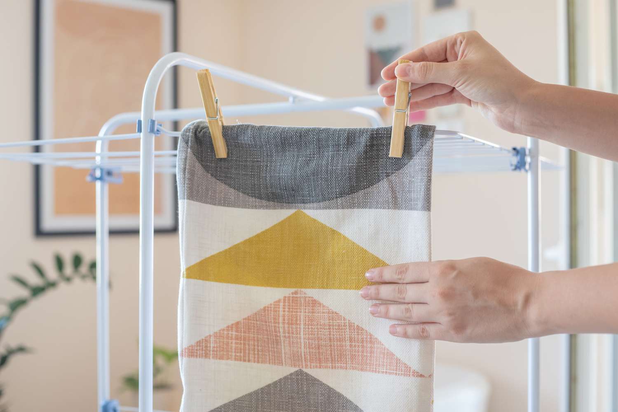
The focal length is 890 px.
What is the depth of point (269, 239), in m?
0.81
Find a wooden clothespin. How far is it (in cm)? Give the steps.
Position in the image: (400, 115)
Opposite edges: (395, 156), (405, 60)
Apparent span = √((405 - 395)² + (156 - 60)²) = 97 px
True span ≈ 8.4 cm
Distance = focal length · true span / apparent span = 890 · 8.4 / 97 = 77.1 cm
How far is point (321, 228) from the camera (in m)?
0.79
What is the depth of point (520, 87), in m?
0.83
